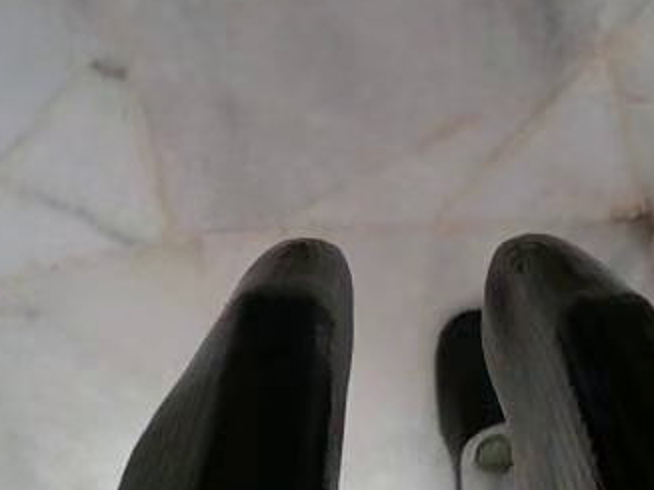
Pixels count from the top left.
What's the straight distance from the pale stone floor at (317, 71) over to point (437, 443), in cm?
31
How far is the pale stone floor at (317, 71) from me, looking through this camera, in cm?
66
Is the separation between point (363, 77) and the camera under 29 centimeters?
no
